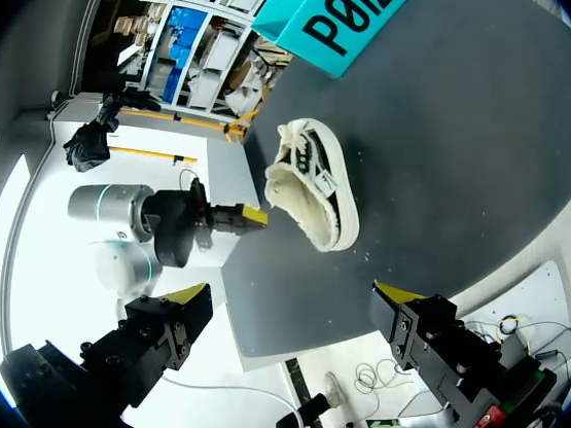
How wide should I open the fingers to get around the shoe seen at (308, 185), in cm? The real width of the shoe seen at (308, 185) is roughly 13.3 centimetres.
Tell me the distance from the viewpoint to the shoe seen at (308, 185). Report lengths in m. From the lens, the shoe seen at (308, 185) is about 0.302 metres away.
